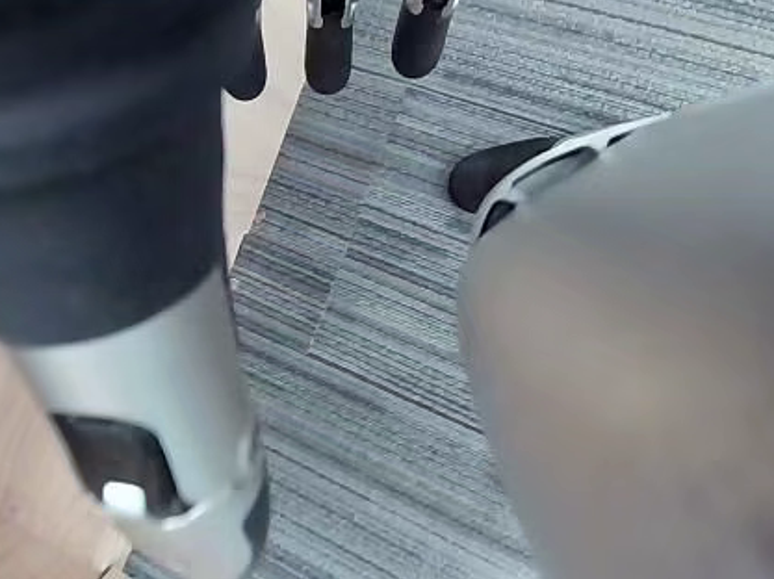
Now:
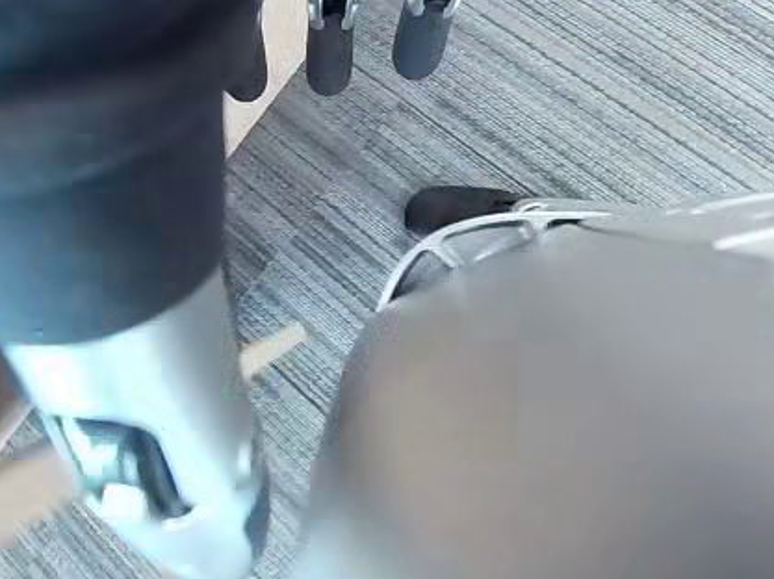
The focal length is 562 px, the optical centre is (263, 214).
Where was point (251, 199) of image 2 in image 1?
[293, 227]
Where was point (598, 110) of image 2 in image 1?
[607, 32]
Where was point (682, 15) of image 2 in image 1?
out of view
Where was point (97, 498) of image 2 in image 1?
on the gripper
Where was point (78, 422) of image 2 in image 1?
on the gripper
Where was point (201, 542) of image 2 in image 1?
on the gripper
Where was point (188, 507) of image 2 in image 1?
on the gripper
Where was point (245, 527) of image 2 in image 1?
on the gripper
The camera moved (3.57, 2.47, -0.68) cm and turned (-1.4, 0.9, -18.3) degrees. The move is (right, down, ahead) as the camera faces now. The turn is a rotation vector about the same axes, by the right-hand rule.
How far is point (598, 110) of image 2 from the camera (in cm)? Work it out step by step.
In image 1: (607, 32)
Lens distortion: small
Corrected for the turn = (607, 32) rotated by (1.4, -0.9, 18.3) degrees = (639, 135)
Parallax in x = 639 - 598 = 41 px
Pixels from centre = 639 - 263 = 376 px
Depth = (focal length * move right - pixels from centre * move ahead) / parallax = (562 * 3.57 - 376 * (-0.68)) / 41 = (2006.34 - (-255.68)) / 41 = 2262.02 / 41 = 55.2 cm
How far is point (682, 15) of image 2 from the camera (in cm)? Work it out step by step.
In image 1: out of view, so can't triangulate
Depth ≈ 54.1 cm
